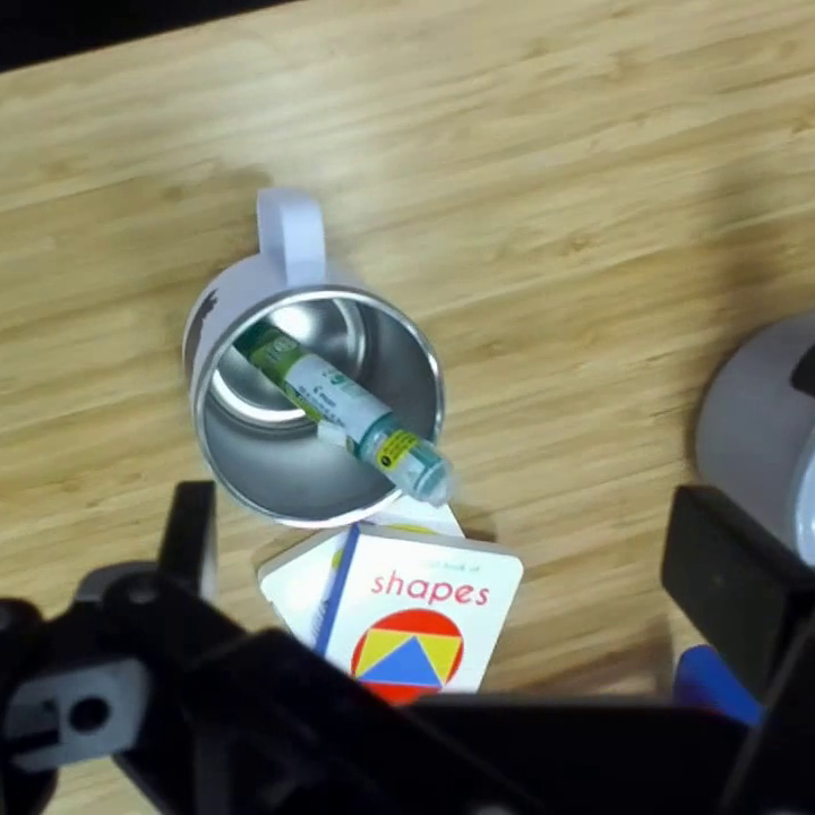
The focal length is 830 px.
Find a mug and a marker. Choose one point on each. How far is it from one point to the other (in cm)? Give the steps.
Mug: pixel (292, 475), depth: about 33.2 cm
Marker: pixel (339, 402), depth: about 30.2 cm
Offset in the image plane: about 3.4 cm
Depth offset = 33.2 - 30.2 = 3.0 cm
Straight-line distance = sqrt(offset in the image plane^2 + depth offset^2) = sqrt(3.4^2 + 3.0^2) = 4.5 cm
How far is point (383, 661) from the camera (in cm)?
41.7
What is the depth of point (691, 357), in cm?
41.5
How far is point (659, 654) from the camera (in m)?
0.476
